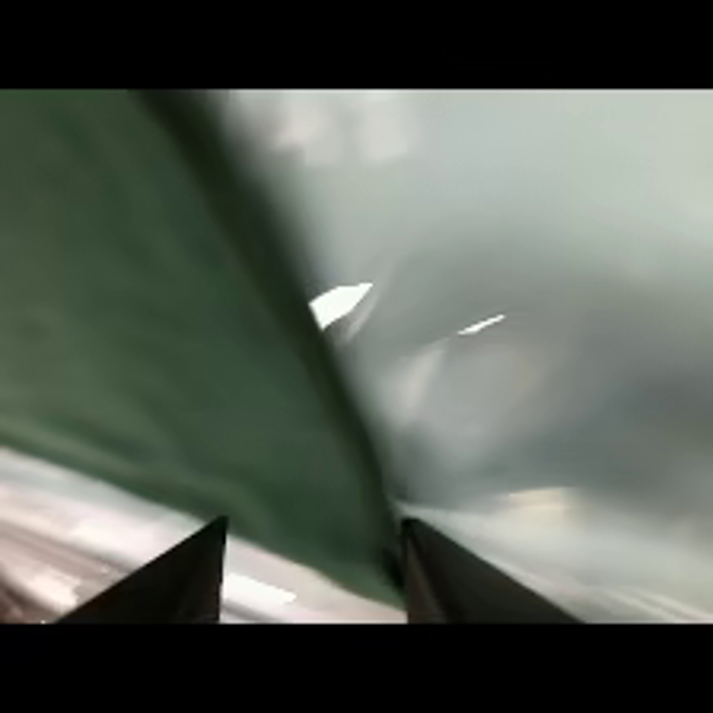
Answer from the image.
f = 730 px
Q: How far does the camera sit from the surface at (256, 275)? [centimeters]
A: 14.8
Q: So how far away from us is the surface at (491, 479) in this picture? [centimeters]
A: 15.3
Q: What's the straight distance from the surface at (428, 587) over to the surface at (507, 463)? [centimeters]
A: 3.8
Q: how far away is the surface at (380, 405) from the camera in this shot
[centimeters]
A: 15.6
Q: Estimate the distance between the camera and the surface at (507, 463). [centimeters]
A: 14.7
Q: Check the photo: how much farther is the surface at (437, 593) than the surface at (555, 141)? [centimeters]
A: 6.5
